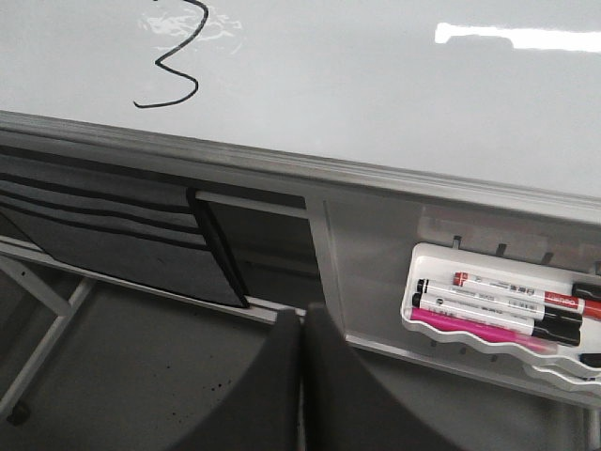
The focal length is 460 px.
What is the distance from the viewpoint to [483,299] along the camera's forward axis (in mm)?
433

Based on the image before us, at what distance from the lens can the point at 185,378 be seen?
44.92 inches

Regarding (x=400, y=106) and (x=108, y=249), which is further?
(x=108, y=249)

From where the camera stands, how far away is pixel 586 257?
40.6 cm

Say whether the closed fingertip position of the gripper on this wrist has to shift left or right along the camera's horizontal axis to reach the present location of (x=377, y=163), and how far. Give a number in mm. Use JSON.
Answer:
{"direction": "right", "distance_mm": 55}

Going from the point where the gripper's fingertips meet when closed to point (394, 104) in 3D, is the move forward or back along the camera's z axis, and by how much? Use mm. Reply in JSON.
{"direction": "forward", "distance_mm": 213}

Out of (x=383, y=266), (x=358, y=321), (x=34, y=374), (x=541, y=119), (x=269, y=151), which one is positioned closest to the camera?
(x=541, y=119)

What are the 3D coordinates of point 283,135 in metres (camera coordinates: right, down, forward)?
(-0.017, -0.064, 0.367)

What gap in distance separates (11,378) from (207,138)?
110.7cm

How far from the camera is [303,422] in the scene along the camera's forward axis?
0.333ft

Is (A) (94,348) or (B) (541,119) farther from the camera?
(A) (94,348)

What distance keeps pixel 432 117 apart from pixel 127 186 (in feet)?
1.214

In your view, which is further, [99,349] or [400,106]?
[99,349]

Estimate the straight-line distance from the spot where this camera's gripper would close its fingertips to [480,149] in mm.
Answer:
251

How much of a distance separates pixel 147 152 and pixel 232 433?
38.1cm

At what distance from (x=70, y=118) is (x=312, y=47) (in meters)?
0.246

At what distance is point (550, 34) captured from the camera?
0.939ft

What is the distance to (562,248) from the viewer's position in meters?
0.408

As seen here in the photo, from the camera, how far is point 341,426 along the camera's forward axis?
6.7cm

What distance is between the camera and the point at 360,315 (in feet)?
2.088

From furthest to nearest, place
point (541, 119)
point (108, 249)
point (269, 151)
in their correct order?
1. point (108, 249)
2. point (269, 151)
3. point (541, 119)

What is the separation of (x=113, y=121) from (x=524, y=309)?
0.410 metres

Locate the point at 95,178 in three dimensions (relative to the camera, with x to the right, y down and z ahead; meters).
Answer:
(-0.248, -0.045, 0.550)

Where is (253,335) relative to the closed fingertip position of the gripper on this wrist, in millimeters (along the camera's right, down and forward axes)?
(-132, 277, 1065)

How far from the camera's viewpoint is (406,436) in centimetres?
6.4

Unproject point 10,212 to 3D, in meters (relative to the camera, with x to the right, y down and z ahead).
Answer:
(-0.454, -0.004, 0.718)

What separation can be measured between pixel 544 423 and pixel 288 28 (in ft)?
3.301
